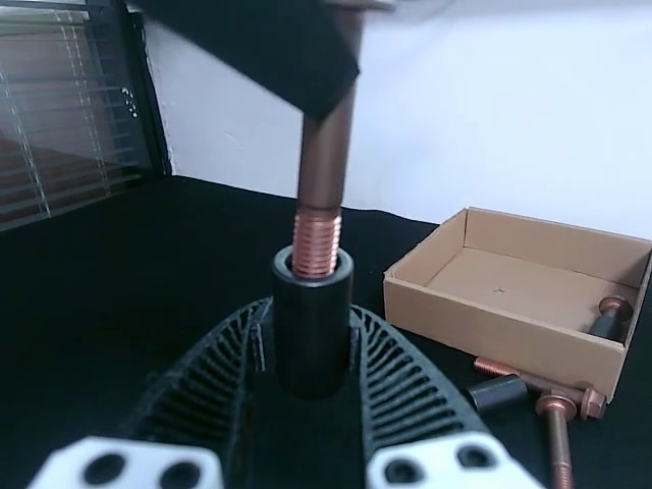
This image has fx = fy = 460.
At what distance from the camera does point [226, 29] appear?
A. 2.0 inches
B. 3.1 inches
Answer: B.
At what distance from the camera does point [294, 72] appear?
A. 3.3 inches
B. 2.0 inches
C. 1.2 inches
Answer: A.
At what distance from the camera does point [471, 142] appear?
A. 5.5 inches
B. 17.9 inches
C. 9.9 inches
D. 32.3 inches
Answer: B.
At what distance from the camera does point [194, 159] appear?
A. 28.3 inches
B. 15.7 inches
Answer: A.
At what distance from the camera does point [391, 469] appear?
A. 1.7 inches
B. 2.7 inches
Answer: B.
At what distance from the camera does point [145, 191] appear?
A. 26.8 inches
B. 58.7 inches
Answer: A.
